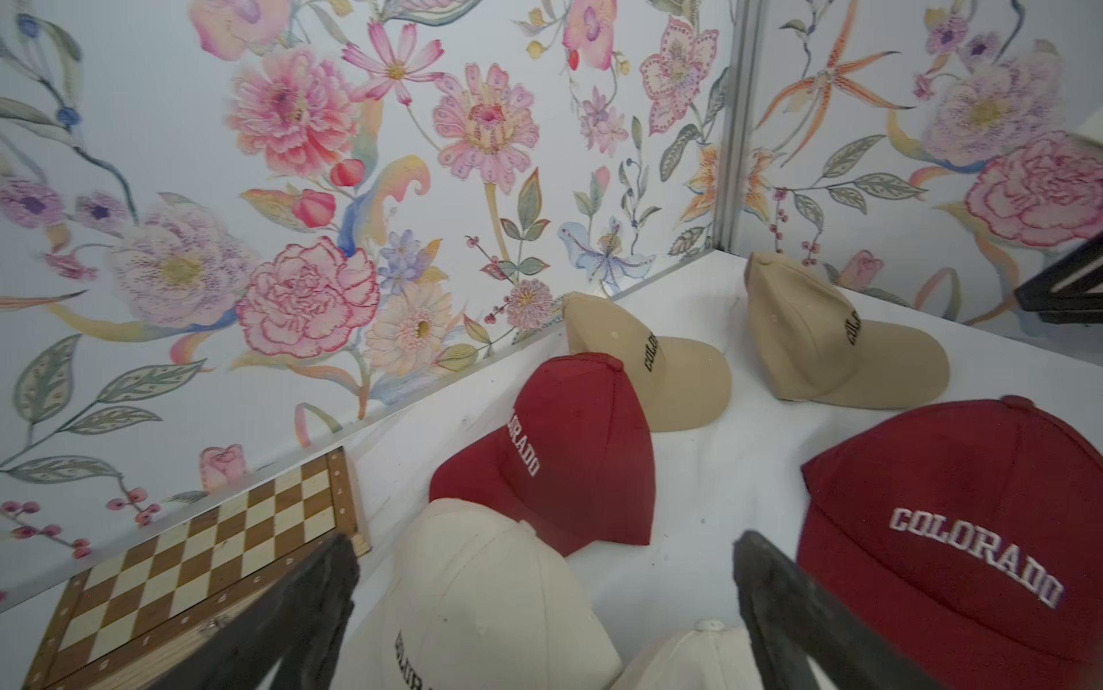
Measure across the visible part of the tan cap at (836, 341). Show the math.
True size ≈ 12.5 cm
Edge pixels: (805, 399), (854, 309)
Apparent size = √((854 − 805)² + (399 − 309)²) = 102 px
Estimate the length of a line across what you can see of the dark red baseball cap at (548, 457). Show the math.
True size ≈ 22.0 cm
Edge pixels: (435, 473), (651, 443)
Apparent size = √((651 − 435)² + (473 − 443)²) = 218 px
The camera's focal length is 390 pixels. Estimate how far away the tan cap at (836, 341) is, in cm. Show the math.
Distance = focal length × true size ÷ apparent size = 390 × 12.5 ÷ 102 = 47.8 cm
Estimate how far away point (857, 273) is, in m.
0.67
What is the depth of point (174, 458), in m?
0.44
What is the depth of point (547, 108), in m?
0.54
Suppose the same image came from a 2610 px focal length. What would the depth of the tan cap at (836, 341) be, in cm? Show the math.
Distance = focal length × true size ÷ apparent size = 2610 × 12.5 ÷ 102 = 319.9 cm
